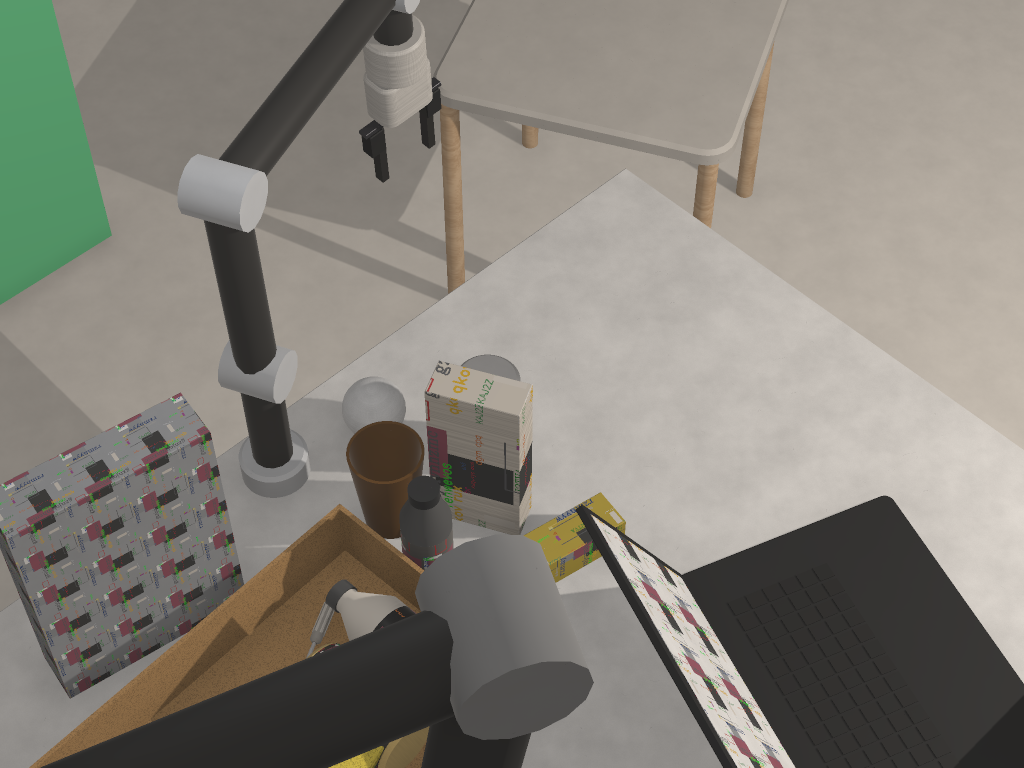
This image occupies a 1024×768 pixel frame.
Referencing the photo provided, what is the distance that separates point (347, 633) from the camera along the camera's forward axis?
170.8 centimetres

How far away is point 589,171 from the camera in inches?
121.22

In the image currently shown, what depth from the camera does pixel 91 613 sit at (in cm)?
163.5

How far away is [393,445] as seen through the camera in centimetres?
179.2

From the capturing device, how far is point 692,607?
5.631 ft

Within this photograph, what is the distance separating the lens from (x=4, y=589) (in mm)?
2562

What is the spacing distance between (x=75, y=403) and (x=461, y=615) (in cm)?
186.6

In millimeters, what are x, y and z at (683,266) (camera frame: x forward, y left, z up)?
(2048, -195, 133)

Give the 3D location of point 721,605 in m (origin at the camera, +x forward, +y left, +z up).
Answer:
(1.756, -0.204, -0.215)

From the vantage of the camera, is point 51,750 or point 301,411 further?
point 301,411

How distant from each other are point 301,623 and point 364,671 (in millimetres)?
748

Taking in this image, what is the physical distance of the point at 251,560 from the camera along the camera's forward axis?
180.3cm

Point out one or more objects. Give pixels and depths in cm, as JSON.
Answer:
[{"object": "screwdriver", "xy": [321, 626], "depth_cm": 173.9}, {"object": "box", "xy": [481, 445], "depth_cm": 171.8}]

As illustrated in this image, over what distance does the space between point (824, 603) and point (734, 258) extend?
1.537ft

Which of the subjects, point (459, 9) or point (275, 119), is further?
point (459, 9)

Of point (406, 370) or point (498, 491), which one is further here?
point (406, 370)

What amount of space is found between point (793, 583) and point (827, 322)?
0.355 metres

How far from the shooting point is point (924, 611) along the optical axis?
1.751m
